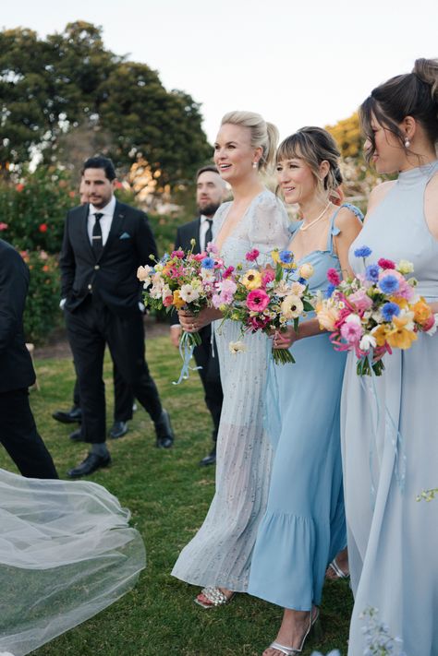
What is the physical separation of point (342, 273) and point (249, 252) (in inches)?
20.4

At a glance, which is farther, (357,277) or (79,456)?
(79,456)

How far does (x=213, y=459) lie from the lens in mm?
6098

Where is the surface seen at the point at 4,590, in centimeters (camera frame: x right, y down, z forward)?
(-107, 131, 340)

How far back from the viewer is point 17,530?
3641mm

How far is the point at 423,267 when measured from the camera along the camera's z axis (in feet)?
8.91

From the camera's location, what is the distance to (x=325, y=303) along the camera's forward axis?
245cm

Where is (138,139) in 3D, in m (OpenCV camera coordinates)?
(-3.80, -8.86, 32.16)

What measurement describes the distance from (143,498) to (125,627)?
181 cm

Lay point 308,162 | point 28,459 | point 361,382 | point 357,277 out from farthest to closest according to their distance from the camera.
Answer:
1. point 28,459
2. point 308,162
3. point 361,382
4. point 357,277

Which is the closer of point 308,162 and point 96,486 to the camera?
point 308,162

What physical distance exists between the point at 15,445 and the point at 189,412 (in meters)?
3.77

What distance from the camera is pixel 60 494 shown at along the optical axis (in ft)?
13.4

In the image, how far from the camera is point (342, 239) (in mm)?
3262

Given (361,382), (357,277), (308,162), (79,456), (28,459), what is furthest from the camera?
(79,456)

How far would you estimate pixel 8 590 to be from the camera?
341 centimetres

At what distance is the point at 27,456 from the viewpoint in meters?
4.31

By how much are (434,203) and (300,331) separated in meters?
0.80

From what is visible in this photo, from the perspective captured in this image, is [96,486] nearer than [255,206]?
No

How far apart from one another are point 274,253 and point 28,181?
9.75m

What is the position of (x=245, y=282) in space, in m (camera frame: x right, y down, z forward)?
(0.11, -0.19, 2.93)

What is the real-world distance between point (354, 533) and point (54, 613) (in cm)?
162

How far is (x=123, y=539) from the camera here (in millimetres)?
4281
